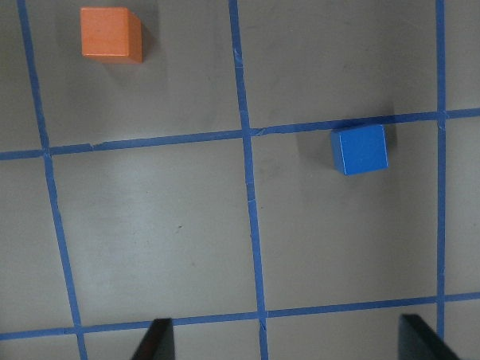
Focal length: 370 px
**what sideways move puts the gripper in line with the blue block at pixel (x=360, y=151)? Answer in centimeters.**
right 10.1cm

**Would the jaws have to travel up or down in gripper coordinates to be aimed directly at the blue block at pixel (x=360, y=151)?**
up

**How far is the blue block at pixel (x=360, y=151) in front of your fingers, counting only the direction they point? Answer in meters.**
0.255m

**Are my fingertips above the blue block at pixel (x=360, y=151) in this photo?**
no

